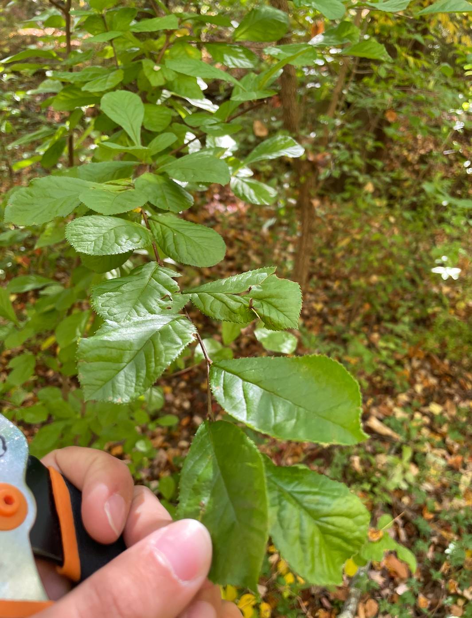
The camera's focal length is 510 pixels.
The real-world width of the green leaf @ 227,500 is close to 0.032 meters.
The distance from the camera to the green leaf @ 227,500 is 0.180 meters.
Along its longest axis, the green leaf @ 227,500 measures 0.059 meters.
